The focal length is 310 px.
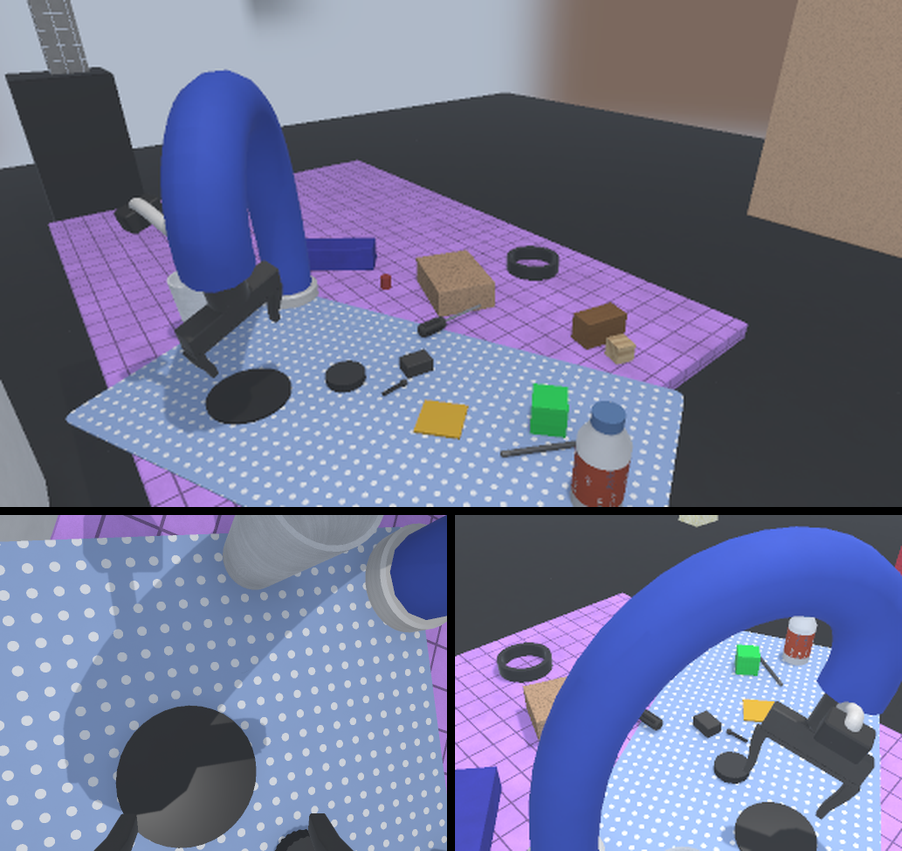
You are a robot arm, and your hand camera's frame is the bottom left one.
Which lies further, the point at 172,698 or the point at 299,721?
the point at 299,721

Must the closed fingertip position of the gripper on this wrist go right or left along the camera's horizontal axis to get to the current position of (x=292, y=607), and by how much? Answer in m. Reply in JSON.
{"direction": "right", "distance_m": 0.056}

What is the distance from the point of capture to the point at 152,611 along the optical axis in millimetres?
222

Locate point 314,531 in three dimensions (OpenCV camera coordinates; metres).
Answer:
(0.060, -0.100, 0.205)

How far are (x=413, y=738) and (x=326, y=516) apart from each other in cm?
20.9

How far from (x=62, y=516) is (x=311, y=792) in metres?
0.273

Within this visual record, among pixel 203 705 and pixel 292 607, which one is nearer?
pixel 203 705

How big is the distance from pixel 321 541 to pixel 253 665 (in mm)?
96

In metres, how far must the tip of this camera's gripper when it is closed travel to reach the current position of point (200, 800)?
0.072

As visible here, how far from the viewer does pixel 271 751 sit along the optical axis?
0.246 meters

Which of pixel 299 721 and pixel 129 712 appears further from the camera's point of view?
pixel 299 721

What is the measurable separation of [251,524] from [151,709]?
0.442ft

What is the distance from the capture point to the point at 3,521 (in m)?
0.489

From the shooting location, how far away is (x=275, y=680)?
248 millimetres

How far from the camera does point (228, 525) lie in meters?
0.240

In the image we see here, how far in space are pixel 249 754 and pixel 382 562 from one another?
189 mm

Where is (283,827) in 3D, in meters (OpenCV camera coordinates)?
(0.048, 0.115, 0.249)

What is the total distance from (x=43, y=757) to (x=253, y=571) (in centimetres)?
18.2

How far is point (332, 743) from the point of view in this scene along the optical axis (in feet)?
0.858

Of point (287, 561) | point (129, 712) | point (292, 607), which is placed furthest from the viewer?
point (292, 607)

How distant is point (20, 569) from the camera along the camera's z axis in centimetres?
20.0

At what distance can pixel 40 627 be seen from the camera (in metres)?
0.203

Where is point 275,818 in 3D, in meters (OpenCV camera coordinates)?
(0.041, 0.108, 0.247)

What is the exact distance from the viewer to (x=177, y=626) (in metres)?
0.227

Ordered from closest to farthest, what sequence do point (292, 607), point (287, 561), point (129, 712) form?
point (287, 561) → point (129, 712) → point (292, 607)

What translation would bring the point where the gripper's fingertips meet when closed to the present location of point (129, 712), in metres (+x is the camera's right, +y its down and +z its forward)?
(-0.065, -0.051, 0.059)
